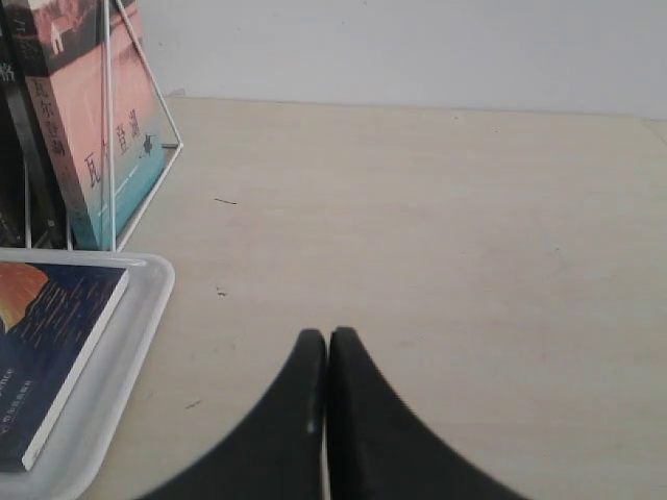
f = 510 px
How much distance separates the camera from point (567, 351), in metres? Roughly 0.345 metres from the viewpoint.
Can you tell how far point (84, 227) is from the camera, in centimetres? Estimated at 39.1 centimetres.
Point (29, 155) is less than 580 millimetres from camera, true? Yes.
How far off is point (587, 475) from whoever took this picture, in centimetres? Depth: 27.7 centimetres.
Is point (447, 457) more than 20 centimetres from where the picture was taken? No.
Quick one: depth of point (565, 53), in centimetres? I'd say 61.1 centimetres.
